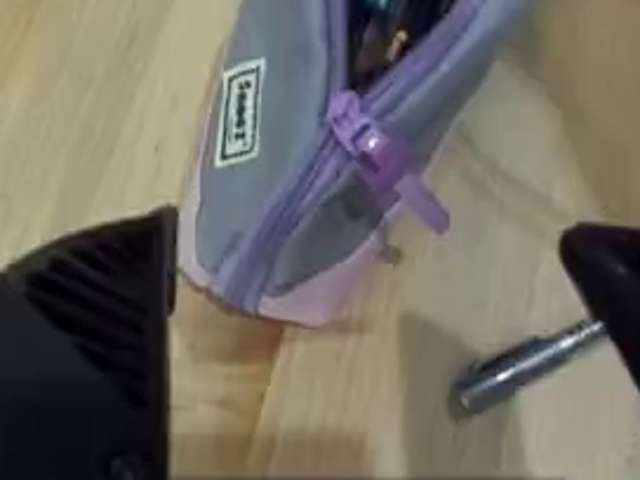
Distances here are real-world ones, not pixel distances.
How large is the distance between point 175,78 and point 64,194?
0.238ft

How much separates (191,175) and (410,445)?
139mm

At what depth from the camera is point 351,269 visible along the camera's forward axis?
333mm

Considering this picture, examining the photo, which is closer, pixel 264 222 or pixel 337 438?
pixel 264 222

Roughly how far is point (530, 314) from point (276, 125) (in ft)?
0.460

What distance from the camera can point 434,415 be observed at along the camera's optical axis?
0.350 meters

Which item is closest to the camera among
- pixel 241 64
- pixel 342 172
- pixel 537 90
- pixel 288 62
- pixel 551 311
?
pixel 342 172

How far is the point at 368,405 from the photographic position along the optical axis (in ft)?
1.138

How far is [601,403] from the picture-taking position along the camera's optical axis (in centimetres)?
36.3

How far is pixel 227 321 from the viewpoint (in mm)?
347

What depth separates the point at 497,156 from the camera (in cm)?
38.9

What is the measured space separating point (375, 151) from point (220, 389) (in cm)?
12.1

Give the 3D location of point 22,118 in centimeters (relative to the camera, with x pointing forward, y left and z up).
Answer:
(35.8, 13.0, 5.3)

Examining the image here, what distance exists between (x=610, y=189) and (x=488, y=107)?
6.2cm

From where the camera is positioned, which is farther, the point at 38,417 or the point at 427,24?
the point at 427,24

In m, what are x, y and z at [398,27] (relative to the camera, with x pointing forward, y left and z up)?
(0.371, -0.033, 0.091)

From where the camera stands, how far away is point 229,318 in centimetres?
34.7

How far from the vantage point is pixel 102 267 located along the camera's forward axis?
146 millimetres

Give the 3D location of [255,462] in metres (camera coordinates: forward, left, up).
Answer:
(0.333, 0.025, -0.085)

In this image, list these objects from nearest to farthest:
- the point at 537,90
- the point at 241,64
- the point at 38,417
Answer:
the point at 38,417, the point at 241,64, the point at 537,90

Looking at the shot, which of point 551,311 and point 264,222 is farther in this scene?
point 551,311

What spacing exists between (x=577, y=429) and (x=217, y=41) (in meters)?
0.219

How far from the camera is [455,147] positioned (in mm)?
387
